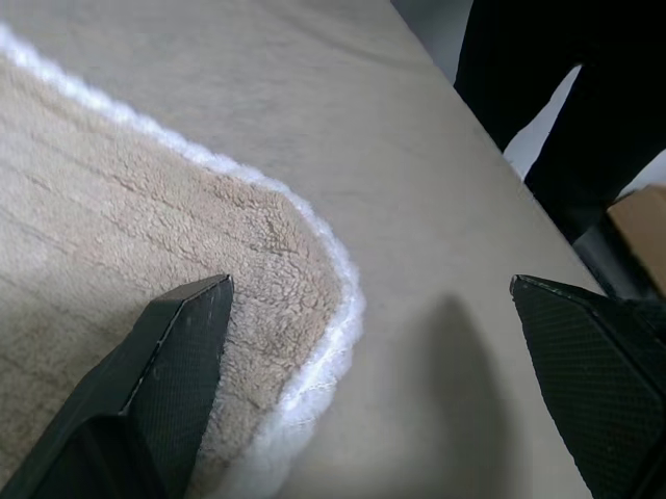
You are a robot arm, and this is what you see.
real distance the spot at pixel (382, 146) to the spot at pixel (343, 151) - 0.7 inches.
closest between the spot at pixel (392, 25) and the spot at pixel (335, 399) - The spot at pixel (335, 399).
the spot at pixel (322, 140) depth (from camera) - 5.7 inches.
proximity winner the spot at pixel (348, 240) vs the spot at pixel (122, 284) - The spot at pixel (122, 284).
